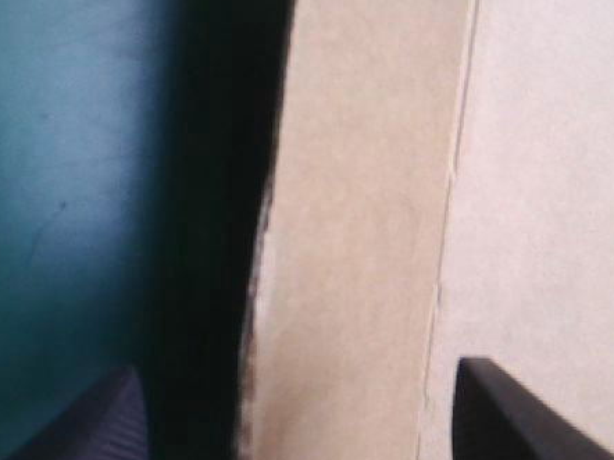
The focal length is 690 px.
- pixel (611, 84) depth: 0.241 metres
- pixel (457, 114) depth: 0.210 metres
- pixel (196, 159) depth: 0.176 metres
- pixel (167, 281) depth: 0.176 metres
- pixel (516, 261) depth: 0.231 metres
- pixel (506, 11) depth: 0.215 metres
